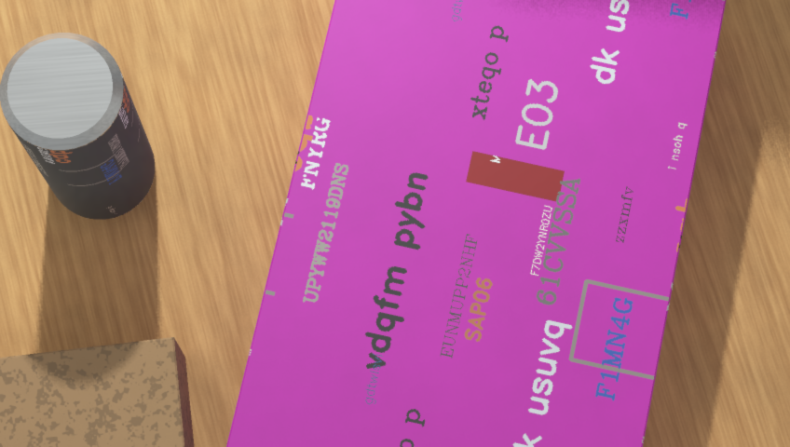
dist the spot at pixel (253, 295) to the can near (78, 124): 15.8 cm.
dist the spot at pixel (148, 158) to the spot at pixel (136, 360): 10.6 cm.
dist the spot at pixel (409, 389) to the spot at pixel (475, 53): 16.5 cm.
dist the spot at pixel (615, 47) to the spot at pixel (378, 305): 17.0 cm.
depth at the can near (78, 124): 75.2 cm.
